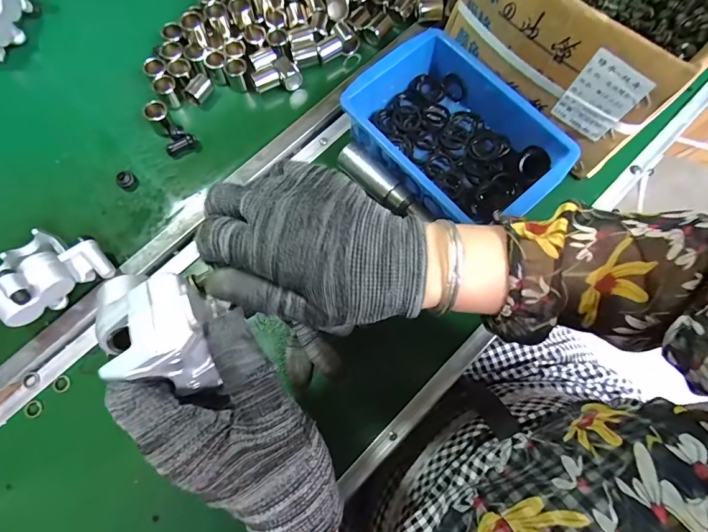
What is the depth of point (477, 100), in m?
0.39
